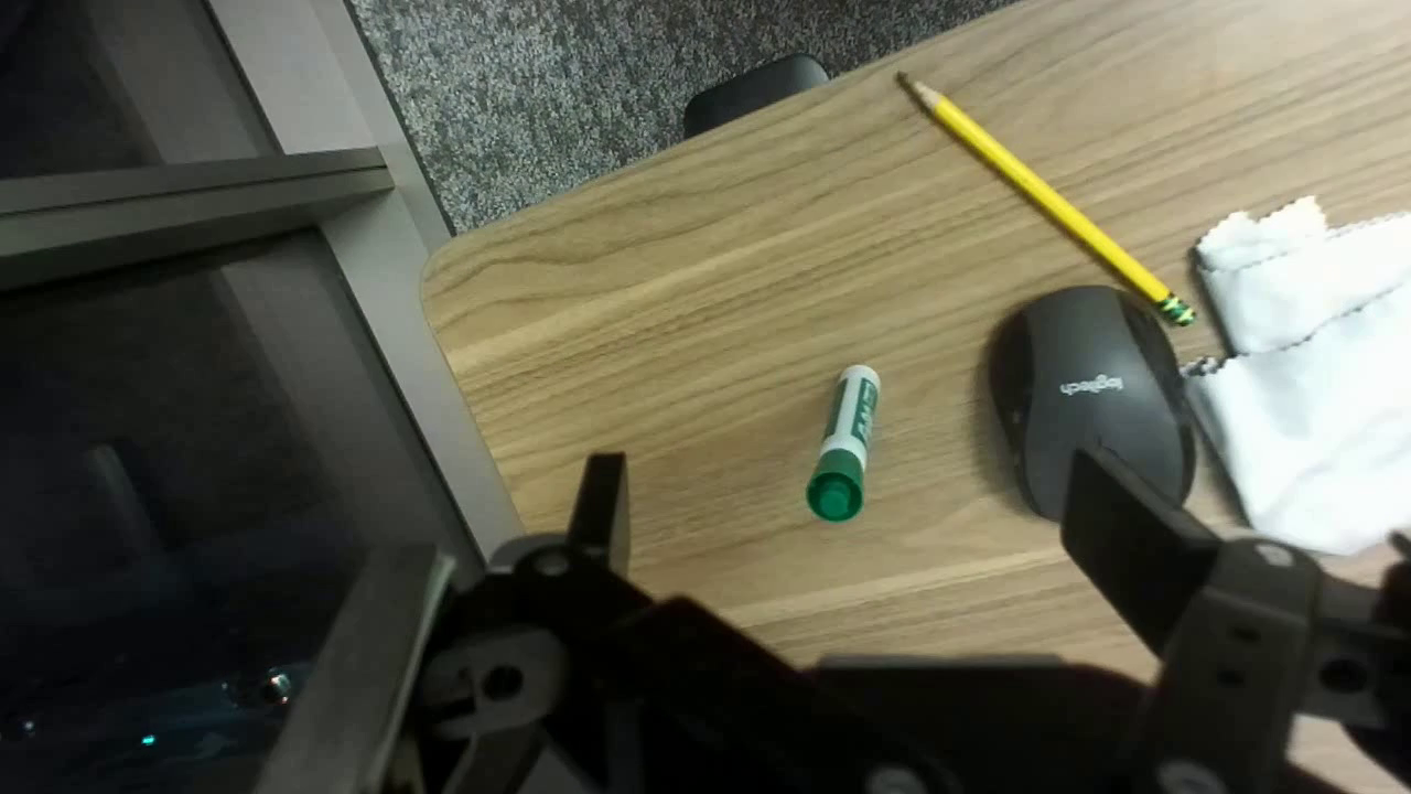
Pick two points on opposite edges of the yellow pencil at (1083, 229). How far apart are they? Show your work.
True size: about 14.7 cm
Opposite edges: (901, 73), (1191, 322)
Size in pixels = sqrt((1191 - 901)^2 + (322 - 73)^2) = 382 px
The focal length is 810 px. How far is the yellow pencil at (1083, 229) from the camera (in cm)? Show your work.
Distance from the camera = focal length * true size / size in pixels = 810 * 14.7 / 382 = 31.2 cm
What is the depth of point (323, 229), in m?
1.217
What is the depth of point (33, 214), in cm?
64.7
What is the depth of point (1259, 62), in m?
0.284
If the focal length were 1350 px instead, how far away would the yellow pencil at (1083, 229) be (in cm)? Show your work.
Distance from the camera = focal length * true size / size in pixels = 1350 * 14.7 / 382 = 52.0 cm
